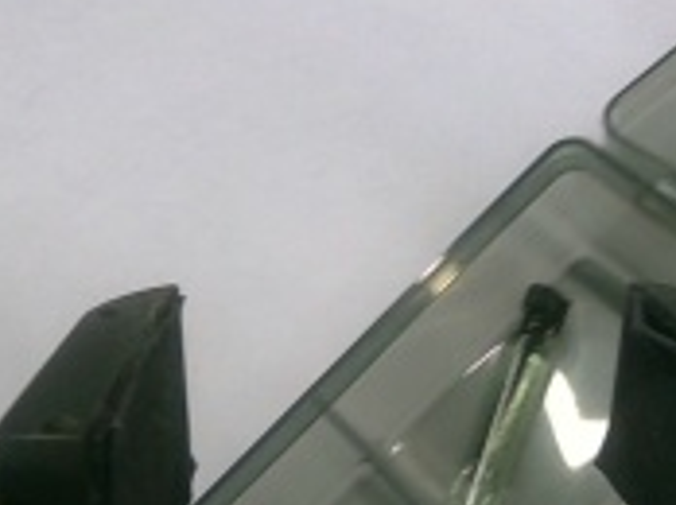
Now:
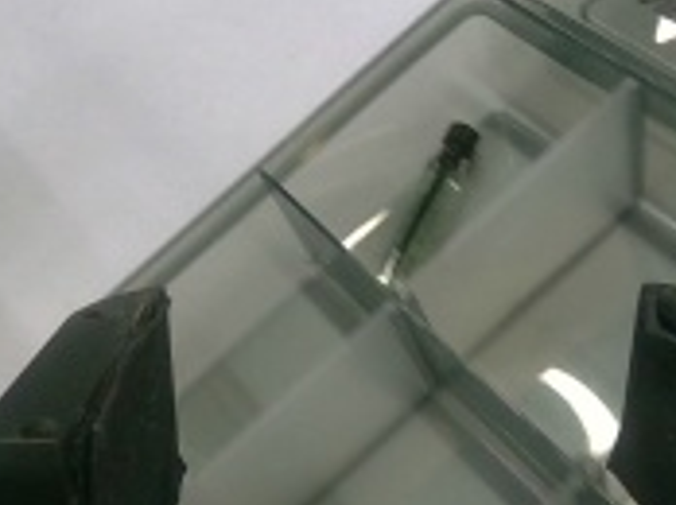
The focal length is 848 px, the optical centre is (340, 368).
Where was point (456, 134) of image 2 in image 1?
[540, 299]
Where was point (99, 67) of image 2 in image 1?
[85, 182]
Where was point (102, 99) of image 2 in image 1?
[92, 223]
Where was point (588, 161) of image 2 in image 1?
out of view
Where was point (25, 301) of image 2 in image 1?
hidden
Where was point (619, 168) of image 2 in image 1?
out of view
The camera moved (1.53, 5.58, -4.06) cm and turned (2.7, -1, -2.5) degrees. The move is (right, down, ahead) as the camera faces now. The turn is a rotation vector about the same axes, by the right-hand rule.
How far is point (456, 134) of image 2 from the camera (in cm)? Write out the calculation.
In image 1: (540, 299)
Lens distortion: small
Without the rotation = (540, 299) rotated by (-2.7, 1, 2.5) degrees = (557, 348)
Disparity in y = 348 - 134 = 214 px
Pixels from centre = 348 - 368 = -20 px
Depth = (focal length · move down - pixels from centre · move ahead) / disparity = (848 · 5.58 - (-20) · (-4.06)) / 214 = (4731.84 - 81.2) / 214 = 4650.64 / 214 = 21.7 cm
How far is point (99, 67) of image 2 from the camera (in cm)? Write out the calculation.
In image 1: (85, 182)
Lens distortion: small
Without the rotation = (85, 182) rotated by (-2.7, 1, 2.5) degrees = (111, 214)
Disparity in y = 214 - 67 = 147 px
Pixels from centre = 214 - 368 = -154 px
Depth = (focal length · move down - pixels from centre · move ahead) / disparity = (848 · 5.58 - (-154) · (-4.06)) / 147 = (4731.84 - 625.24) / 147 = 4106.6 / 147 = 27.9 cm
